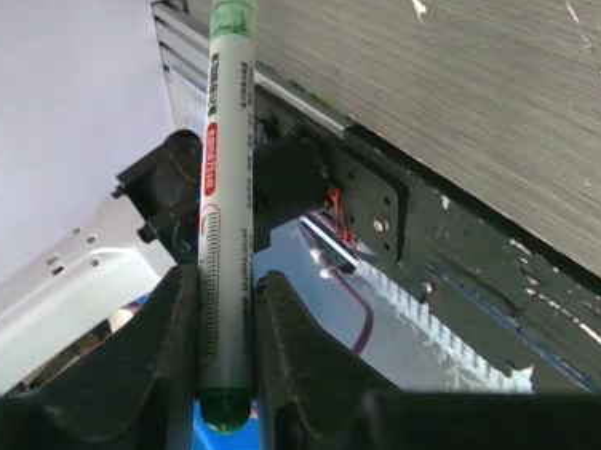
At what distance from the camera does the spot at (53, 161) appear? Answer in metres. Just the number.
0.752
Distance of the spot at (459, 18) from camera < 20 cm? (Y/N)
N
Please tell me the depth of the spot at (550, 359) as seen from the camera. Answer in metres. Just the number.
0.407
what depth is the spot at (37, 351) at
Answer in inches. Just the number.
17.8
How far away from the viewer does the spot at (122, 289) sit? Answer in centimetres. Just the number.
45.9
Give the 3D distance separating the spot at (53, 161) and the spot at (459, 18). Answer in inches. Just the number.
21.0
